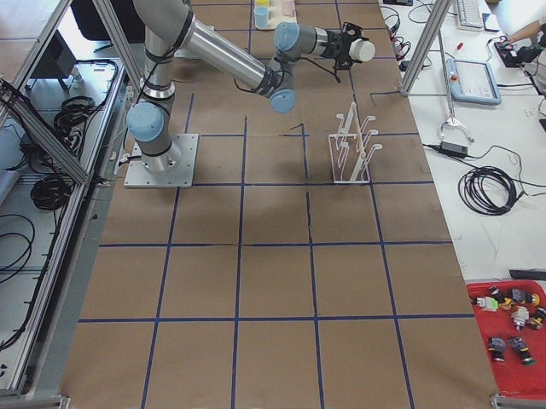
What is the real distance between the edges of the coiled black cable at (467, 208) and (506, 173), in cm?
23.3
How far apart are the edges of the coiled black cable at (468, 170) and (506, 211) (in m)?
0.20
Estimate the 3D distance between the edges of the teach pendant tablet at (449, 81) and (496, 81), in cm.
22.6
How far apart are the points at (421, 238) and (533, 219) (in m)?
0.50
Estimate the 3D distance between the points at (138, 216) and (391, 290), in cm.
88.5
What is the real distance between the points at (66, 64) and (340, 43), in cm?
222.0
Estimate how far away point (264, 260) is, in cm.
103.4
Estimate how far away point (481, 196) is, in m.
1.22
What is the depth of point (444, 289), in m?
0.98
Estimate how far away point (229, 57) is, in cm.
81.6
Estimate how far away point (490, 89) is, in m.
1.48
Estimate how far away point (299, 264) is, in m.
1.03
